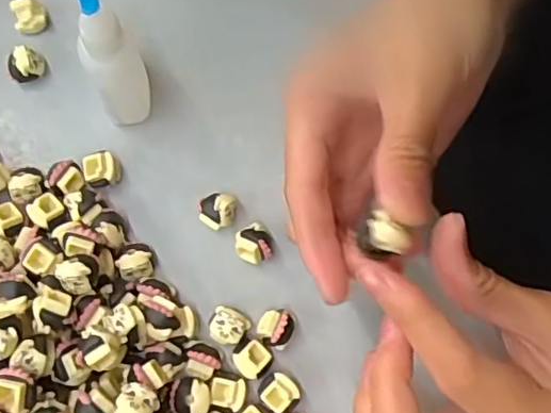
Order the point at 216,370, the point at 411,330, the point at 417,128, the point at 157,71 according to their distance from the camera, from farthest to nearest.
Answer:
the point at 157,71 → the point at 216,370 → the point at 417,128 → the point at 411,330

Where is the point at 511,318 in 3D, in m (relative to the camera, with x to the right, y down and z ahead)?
(0.079, 0.038, 0.217)

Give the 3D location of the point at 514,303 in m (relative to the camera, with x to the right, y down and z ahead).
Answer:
(0.081, 0.033, 0.219)

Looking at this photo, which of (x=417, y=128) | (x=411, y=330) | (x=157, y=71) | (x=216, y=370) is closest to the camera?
(x=411, y=330)

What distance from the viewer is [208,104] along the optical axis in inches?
11.82

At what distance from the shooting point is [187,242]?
0.28 meters

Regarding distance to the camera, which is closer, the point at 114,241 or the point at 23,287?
the point at 23,287

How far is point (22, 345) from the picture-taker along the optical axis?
223mm

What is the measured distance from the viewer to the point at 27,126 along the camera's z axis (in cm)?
28.8

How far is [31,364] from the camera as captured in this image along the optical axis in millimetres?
223

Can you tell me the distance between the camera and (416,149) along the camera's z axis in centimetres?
21.6

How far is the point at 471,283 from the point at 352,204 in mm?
65

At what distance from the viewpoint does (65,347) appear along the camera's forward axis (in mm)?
235

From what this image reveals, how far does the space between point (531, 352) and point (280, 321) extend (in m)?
0.10

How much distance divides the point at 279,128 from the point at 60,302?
0.13 meters

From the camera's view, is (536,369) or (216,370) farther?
(216,370)

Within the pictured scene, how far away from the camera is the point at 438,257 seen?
21.1 centimetres

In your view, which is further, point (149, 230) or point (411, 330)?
point (149, 230)

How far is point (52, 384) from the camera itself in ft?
0.76

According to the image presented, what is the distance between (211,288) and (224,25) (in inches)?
5.21

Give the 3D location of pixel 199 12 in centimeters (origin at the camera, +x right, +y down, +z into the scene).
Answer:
(-3.8, -9.8, 31.4)

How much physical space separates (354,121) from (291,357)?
10.3 cm

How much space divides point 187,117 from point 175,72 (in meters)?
0.02
